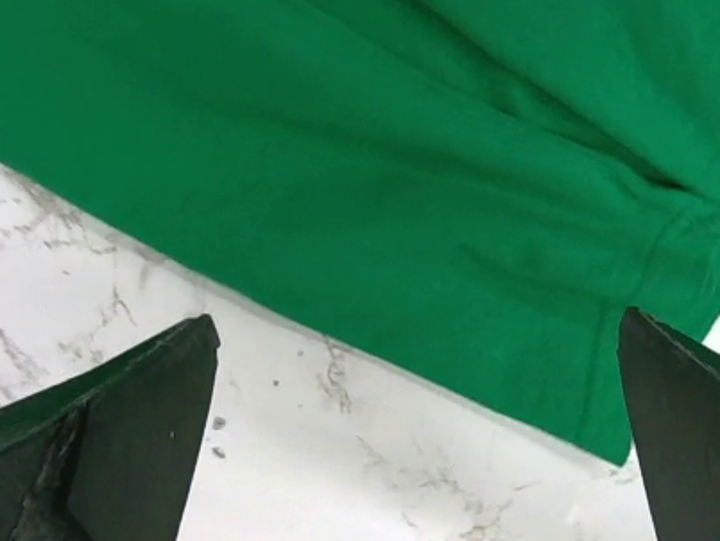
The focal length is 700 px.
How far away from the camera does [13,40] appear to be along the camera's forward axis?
25.0 cm

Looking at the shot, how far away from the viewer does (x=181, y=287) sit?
0.887ft

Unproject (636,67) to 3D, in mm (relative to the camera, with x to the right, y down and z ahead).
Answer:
(98, -72, 238)

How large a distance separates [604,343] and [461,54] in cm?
12.1

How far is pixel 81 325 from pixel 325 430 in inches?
3.94

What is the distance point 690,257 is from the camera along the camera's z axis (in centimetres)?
25.3

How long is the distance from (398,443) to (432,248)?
7.9 centimetres

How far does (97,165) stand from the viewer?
25.7 cm

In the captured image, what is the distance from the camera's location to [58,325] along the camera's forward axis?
0.900 ft

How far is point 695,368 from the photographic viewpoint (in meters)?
0.105

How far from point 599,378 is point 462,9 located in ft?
0.478

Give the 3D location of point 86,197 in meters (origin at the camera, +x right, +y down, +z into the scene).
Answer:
(-0.097, -0.026, 0.260)

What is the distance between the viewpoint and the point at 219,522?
0.284 m

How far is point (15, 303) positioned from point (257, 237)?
3.77 inches

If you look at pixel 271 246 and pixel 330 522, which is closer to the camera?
pixel 271 246

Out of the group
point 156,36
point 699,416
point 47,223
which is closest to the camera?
point 699,416

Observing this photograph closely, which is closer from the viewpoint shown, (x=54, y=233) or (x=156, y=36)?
(x=156, y=36)

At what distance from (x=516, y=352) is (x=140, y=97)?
165 mm

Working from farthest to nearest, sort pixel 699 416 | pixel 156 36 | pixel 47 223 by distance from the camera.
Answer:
1. pixel 47 223
2. pixel 156 36
3. pixel 699 416

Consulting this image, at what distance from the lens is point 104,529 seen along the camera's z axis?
0.102 m

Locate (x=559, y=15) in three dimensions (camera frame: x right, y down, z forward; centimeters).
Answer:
(6.9, -8.9, 23.6)

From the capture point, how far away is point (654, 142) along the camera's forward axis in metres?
0.243

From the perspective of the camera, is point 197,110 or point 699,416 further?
point 197,110
